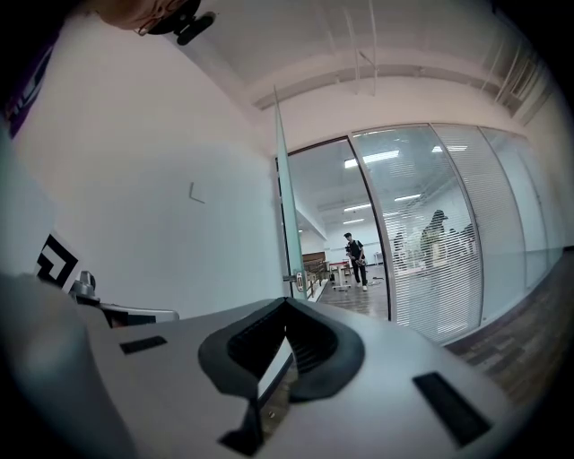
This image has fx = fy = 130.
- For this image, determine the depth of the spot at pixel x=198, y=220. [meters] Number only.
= 0.58
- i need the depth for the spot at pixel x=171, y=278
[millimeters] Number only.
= 414
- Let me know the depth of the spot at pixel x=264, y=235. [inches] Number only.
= 44
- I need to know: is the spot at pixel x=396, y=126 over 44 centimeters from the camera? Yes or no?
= yes
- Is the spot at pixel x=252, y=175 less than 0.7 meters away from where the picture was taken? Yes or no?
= no
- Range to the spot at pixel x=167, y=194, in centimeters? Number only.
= 45
